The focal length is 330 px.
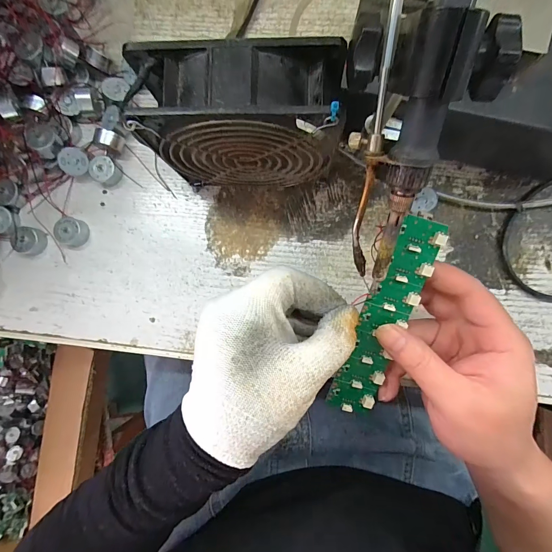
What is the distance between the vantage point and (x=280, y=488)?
35.5cm

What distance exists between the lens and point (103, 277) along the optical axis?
29.0 centimetres

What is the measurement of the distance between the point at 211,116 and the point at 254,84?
28mm

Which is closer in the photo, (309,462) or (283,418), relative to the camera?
(283,418)

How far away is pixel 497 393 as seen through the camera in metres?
0.186

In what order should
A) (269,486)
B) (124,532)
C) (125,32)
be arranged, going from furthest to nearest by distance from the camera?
(269,486), (125,32), (124,532)

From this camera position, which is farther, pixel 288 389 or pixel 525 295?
pixel 525 295

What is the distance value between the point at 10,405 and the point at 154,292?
1.331 ft

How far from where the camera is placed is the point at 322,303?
0.647ft

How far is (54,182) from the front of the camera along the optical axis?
0.293 m

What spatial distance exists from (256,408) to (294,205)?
0.573ft

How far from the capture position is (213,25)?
0.297 meters

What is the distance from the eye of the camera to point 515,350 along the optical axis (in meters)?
0.190

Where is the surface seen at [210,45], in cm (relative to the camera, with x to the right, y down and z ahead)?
(-3.4, -12.0, 17.0)

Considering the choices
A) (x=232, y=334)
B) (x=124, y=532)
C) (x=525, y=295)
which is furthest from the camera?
(x=525, y=295)

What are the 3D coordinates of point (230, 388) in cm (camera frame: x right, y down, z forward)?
(-2.4, 5.9, 17.2)

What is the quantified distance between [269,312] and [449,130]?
0.235 metres

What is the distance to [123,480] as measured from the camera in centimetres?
21.2

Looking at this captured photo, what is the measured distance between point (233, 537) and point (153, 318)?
21.6 centimetres

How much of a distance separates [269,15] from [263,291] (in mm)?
269

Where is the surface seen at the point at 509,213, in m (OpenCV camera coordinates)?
(0.194, -0.052, 0.272)

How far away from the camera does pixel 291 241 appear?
0.934 ft
